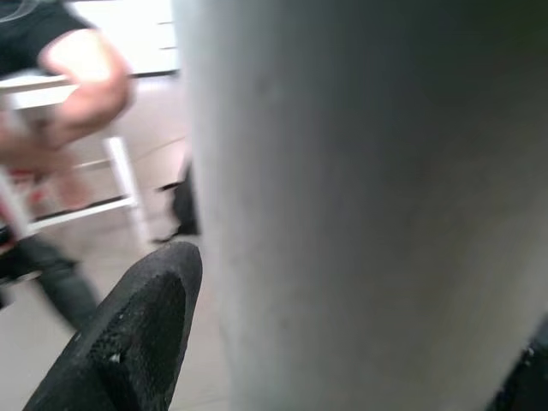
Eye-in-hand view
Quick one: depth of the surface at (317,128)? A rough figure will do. 4 centimetres
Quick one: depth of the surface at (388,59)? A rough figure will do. 4 centimetres
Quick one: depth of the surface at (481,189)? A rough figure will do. 5 centimetres
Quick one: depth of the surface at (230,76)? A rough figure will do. 4 centimetres
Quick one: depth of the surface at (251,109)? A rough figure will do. 4 centimetres
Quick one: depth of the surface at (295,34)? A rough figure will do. 5 centimetres
